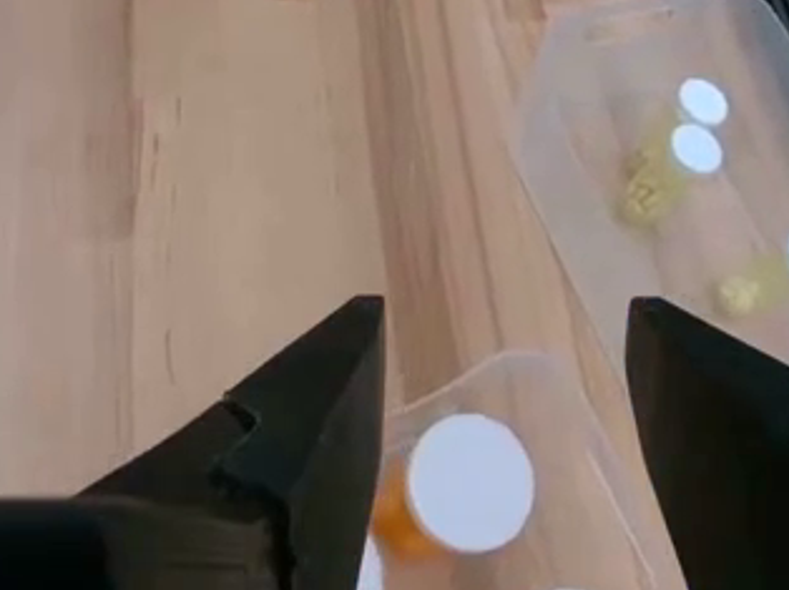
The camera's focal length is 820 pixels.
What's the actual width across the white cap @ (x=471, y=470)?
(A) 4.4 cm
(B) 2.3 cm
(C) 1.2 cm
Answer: (A) 4.4 cm
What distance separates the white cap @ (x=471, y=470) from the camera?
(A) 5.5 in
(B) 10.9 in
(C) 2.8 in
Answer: (B) 10.9 in
